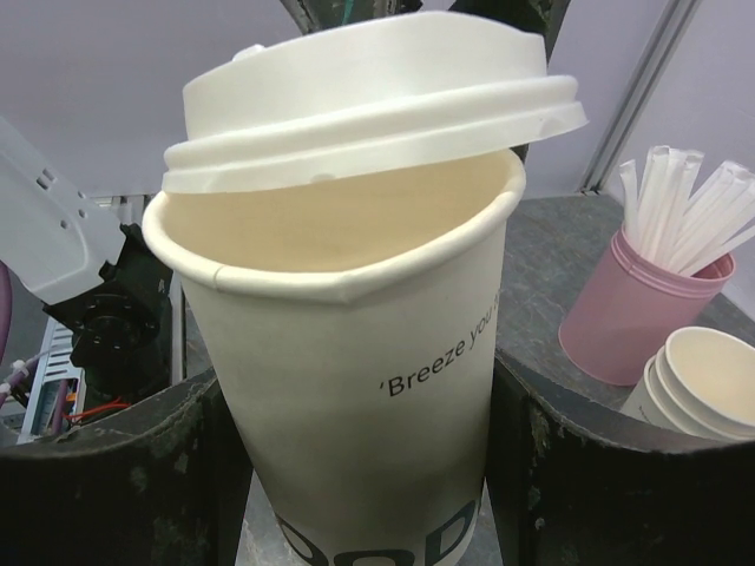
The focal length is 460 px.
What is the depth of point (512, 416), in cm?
10.3
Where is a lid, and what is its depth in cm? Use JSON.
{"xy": [431, 87], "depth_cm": 6.8}
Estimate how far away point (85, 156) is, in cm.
58.8
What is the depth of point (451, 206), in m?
0.114
